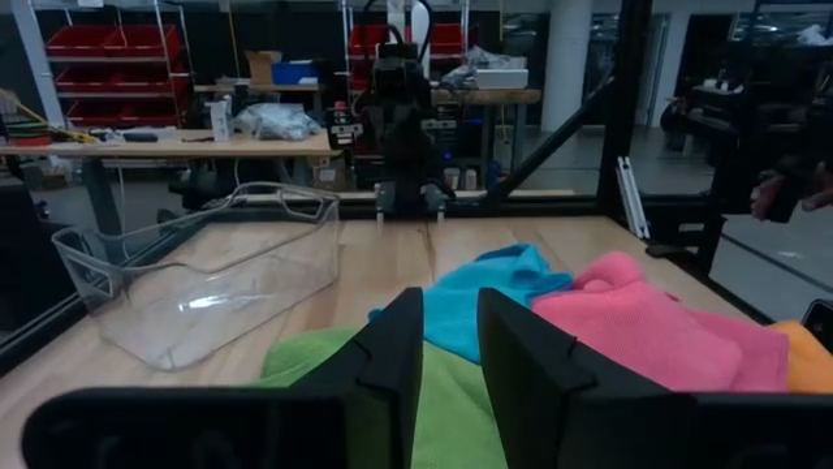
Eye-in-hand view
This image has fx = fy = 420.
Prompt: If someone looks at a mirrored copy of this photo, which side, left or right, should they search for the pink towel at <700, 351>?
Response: Left.

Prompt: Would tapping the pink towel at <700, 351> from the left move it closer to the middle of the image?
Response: No.

